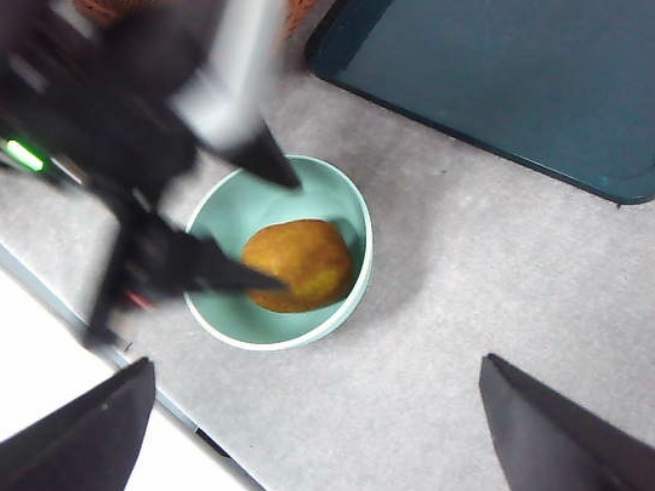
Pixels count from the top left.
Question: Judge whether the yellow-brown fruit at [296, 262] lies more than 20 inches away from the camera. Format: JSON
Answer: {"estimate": false}

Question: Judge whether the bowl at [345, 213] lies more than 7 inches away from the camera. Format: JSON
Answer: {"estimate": true}

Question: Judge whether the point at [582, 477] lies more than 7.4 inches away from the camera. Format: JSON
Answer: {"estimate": false}

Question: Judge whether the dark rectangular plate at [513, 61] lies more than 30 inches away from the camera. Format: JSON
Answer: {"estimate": false}

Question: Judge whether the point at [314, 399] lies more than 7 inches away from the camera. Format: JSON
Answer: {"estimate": true}

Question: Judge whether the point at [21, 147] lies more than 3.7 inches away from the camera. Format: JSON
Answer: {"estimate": true}

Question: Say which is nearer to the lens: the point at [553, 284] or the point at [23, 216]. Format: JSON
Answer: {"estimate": "point at [553, 284]"}

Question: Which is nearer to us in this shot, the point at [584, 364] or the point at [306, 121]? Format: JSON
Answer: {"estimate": "point at [584, 364]"}

